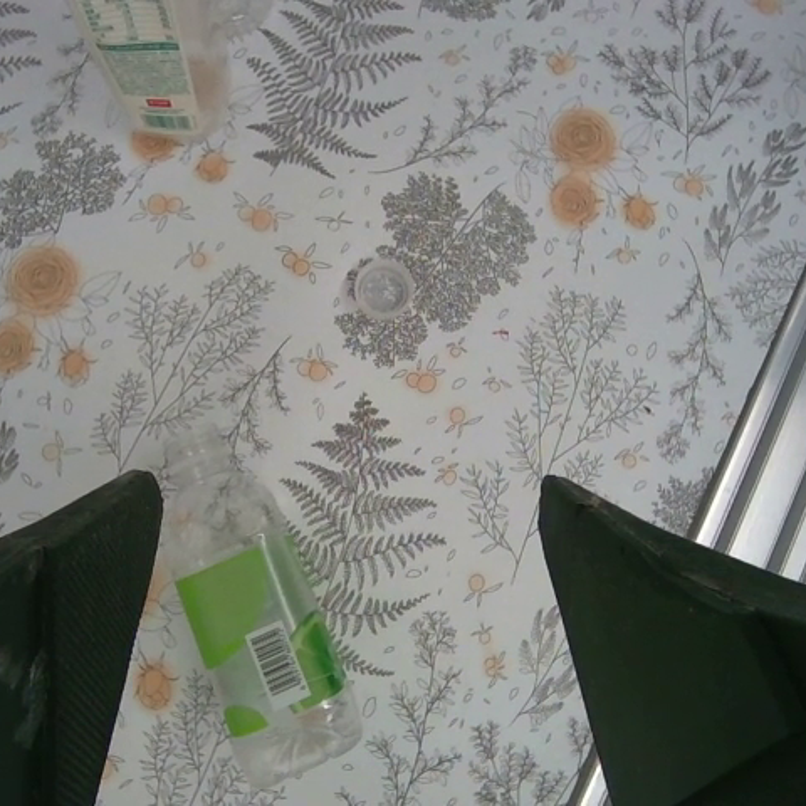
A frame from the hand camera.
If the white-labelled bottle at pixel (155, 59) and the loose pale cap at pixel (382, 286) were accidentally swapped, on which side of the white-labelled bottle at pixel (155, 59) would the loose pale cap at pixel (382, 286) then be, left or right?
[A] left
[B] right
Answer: [A]
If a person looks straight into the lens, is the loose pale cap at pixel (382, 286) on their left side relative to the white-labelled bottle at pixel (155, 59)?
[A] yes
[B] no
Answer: [A]
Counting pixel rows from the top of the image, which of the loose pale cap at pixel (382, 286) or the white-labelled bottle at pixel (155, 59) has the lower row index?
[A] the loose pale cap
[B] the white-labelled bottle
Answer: [B]
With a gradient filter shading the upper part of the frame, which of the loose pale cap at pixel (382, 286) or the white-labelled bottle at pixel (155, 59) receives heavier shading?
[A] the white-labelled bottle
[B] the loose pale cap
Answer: [A]
